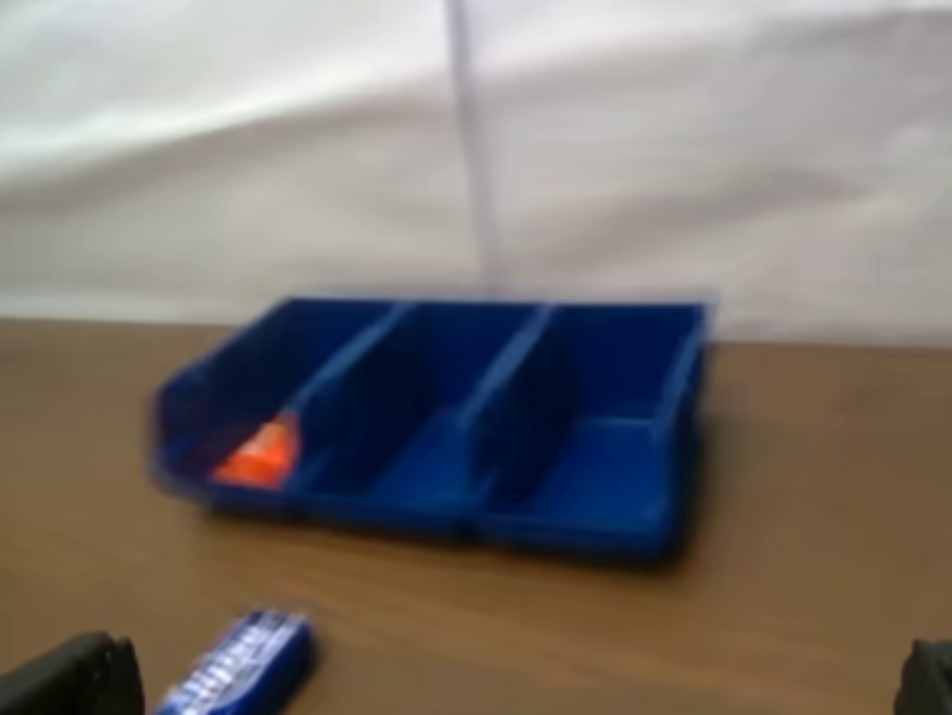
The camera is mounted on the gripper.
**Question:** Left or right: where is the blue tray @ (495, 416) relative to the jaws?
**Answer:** Compared with the jaws, the blue tray is off to the left.

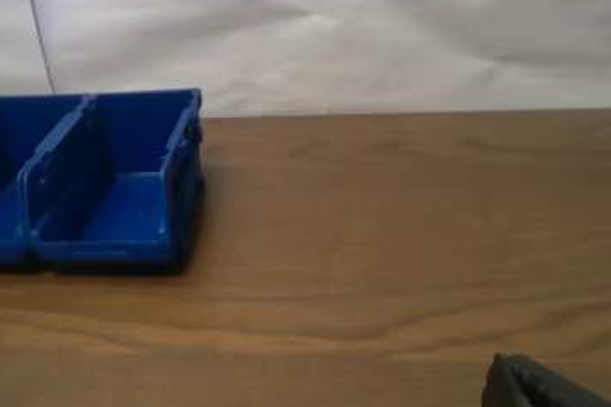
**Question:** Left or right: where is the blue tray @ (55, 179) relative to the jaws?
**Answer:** Compared with the jaws, the blue tray is off to the left.

